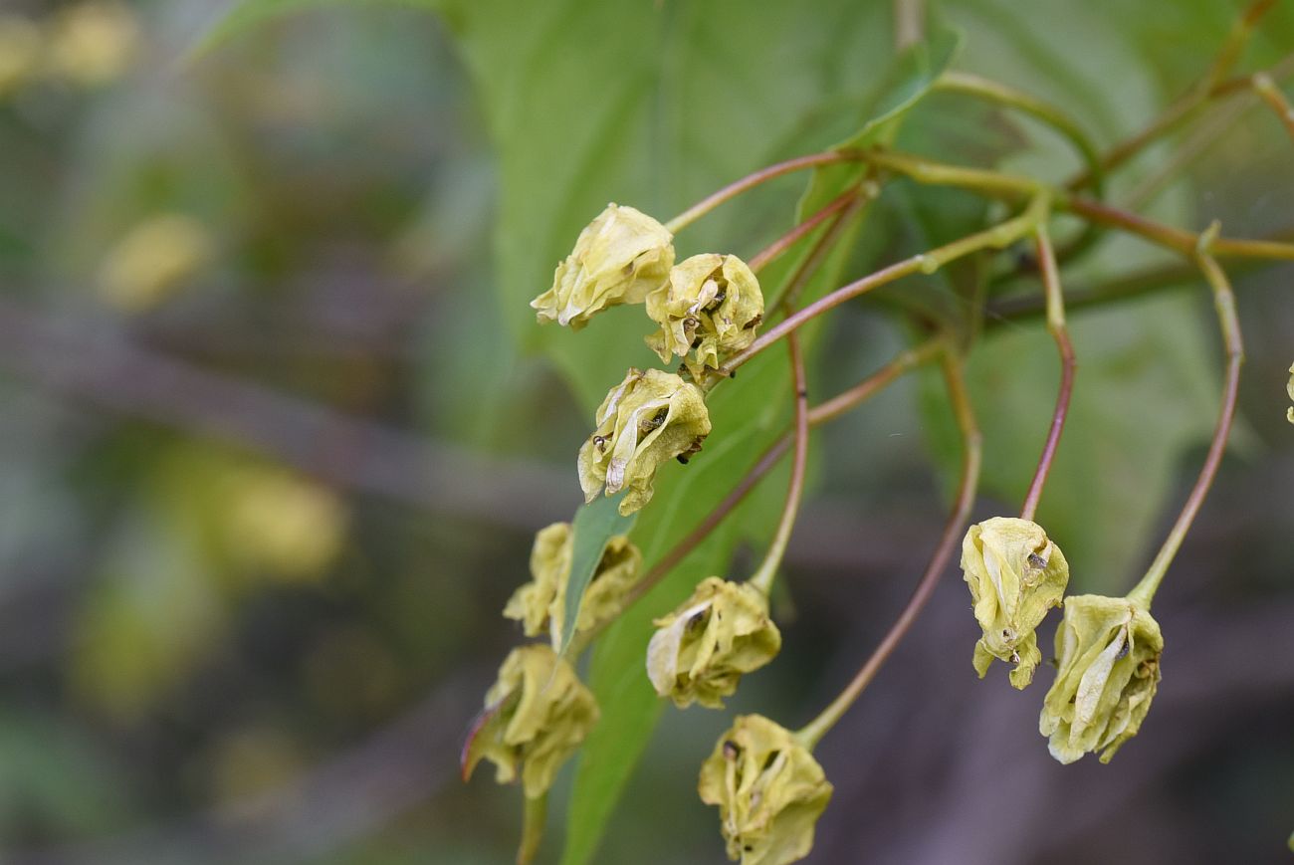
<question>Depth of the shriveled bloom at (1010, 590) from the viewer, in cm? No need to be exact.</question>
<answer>15 centimeters.</answer>
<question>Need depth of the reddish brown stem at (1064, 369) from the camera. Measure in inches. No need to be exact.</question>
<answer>Looks like 6 inches.</answer>
